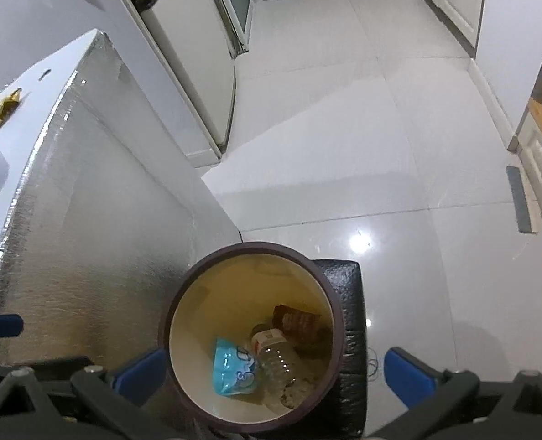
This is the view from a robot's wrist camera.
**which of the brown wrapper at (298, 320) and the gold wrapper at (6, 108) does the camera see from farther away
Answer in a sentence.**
When the brown wrapper at (298, 320) and the gold wrapper at (6, 108) are compared by camera distance, the farther is the brown wrapper.

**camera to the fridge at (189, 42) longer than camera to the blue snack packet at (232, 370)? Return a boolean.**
True

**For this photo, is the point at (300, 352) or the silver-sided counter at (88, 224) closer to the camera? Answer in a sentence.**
In this photo, of the point at (300, 352) and the silver-sided counter at (88, 224), the one closer to the camera is the silver-sided counter at (88, 224).

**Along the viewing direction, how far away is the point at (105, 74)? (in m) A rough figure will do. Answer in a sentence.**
The camera is separated from the point at (105, 74) by 0.45 m.

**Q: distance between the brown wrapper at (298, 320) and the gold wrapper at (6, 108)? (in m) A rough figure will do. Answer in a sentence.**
The actual distance between the brown wrapper at (298, 320) and the gold wrapper at (6, 108) is close to 0.63 m.

